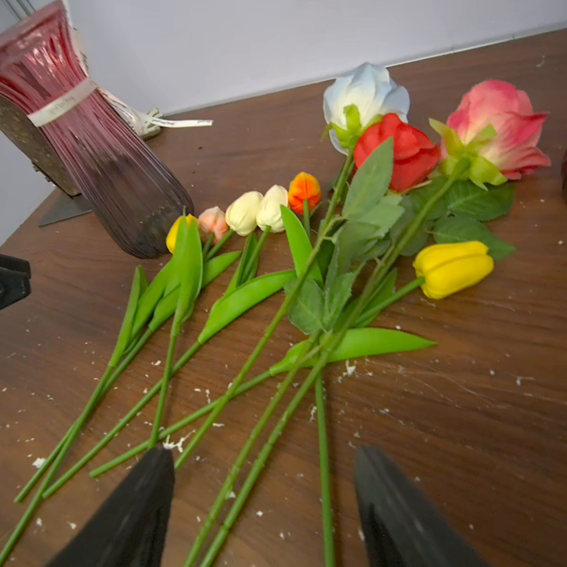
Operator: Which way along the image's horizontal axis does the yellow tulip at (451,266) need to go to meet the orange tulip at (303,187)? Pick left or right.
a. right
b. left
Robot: b. left
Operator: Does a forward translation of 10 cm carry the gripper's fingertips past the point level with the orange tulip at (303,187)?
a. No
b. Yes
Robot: a. No
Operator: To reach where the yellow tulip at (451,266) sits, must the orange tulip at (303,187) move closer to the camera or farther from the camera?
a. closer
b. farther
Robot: a. closer
